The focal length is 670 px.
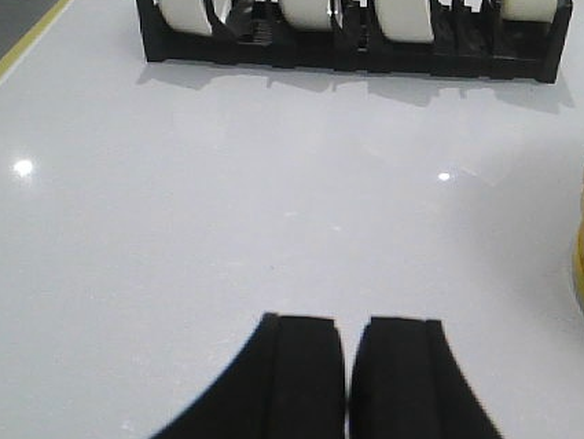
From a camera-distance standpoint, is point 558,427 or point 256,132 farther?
point 256,132

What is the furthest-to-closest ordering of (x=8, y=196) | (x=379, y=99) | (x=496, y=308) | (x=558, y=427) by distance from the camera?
(x=379, y=99), (x=8, y=196), (x=496, y=308), (x=558, y=427)

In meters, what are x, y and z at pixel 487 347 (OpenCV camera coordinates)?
(0.118, 0.077, 0.399)

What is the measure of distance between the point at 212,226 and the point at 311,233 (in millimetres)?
72

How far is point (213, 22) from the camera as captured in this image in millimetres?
658

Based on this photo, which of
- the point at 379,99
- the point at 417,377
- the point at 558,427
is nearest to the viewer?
the point at 417,377

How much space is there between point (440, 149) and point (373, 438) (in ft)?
1.623

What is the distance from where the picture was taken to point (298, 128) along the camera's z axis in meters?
0.589

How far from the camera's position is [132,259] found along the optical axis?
0.468 meters

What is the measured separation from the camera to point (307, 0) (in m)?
0.633

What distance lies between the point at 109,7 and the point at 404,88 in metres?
0.359

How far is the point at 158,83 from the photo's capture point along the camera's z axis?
2.131 ft

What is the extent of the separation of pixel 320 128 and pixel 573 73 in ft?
0.895

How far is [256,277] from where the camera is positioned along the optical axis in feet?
1.480

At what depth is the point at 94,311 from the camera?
433 mm

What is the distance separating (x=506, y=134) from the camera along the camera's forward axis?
22.68 inches

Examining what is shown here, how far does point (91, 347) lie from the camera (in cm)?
41.1

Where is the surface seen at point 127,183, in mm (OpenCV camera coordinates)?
(-126, -28, 532)

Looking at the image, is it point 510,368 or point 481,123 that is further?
point 481,123

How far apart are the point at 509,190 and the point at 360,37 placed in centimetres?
24.2

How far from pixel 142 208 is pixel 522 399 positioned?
297 millimetres

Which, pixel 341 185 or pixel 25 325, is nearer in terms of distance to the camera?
pixel 25 325

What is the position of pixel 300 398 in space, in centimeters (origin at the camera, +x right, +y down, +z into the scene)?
(0.1, 2.5, 9.4)
